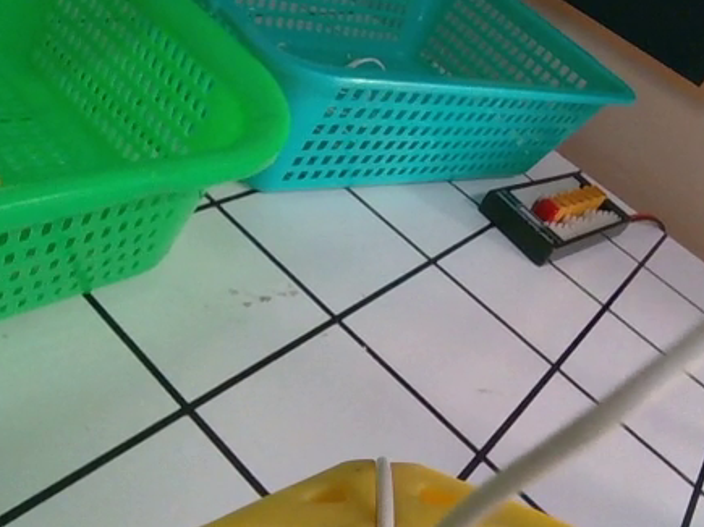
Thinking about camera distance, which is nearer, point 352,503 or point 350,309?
point 352,503

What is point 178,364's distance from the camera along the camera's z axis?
0.28 meters

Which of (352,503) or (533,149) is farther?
(533,149)

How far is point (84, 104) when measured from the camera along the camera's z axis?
35.3 centimetres

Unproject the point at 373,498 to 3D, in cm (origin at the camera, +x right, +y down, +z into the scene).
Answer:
(0.3, 2.9, 7.9)

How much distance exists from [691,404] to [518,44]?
0.34 meters

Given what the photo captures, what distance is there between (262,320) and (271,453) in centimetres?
7.3

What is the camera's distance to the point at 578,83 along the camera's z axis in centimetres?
53.2

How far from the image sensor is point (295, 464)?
0.872ft

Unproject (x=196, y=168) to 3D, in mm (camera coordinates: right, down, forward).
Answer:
(-54, -33, 223)

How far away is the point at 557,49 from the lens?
547mm

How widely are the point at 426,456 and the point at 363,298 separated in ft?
0.33

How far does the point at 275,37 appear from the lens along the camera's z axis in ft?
1.81

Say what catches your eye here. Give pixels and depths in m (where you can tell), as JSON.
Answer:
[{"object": "whitish cable", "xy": [640, 396]}, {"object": "small black board", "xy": [568, 214], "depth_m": 0.500}, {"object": "green basket", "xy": [42, 246], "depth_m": 0.223}]

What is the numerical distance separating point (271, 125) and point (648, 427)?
0.28 metres

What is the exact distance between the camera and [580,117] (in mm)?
498

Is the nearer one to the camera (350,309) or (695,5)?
(350,309)

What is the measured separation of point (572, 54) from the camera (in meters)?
0.54
